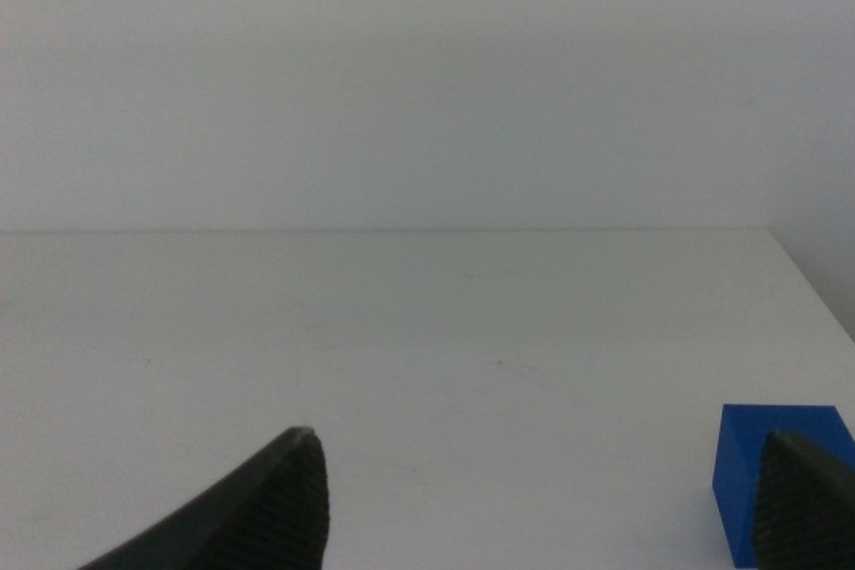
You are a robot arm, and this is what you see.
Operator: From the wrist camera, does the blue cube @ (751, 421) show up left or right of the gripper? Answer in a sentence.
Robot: From the hand's current position, the blue cube @ (751, 421) is to the right.
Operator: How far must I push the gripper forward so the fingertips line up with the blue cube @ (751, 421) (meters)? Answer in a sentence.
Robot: Along where the gripper points, the separation between its tips and the blue cube @ (751, 421) is 0.175 metres.
